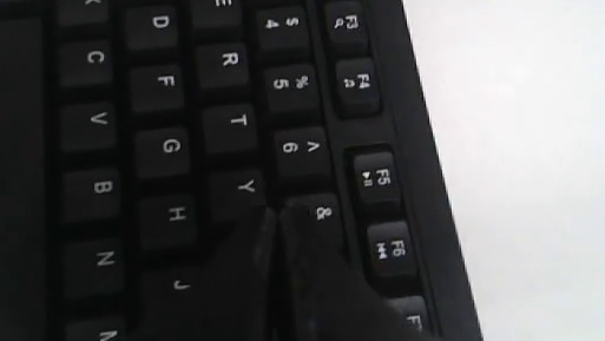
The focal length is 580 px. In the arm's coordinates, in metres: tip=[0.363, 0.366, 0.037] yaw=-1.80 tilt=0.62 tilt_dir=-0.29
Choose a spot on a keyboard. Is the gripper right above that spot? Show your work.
Keyboard: at (129, 67)
Spot straight below the gripper: (266, 278)
Gap right in the image ≈ -0.040 m
Gap up in the image ≈ 0.058 m
Image right, in the arm's axes = (cos(yaw), sin(yaw)) = (cos(-1.80), sin(-1.80)) = (-0.227, -0.974)
Image up, in the arm's axes = (-sin(yaw), cos(yaw)) = (0.974, -0.227)
Move = gap right × image right + gap up × image up = -0.040 × (-0.227, -0.974) + 0.058 × (0.974, -0.227) = (0.066, 0.026) m
Goal = tip + move = (0.363, 0.366) + (0.066, 0.026) = (0.429, 0.392) m
Length of the move = √(0.066² + 0.026²) = 0.071 m
Lined up (within 0.02 m)? 0.071 ≥ 0.02, so no
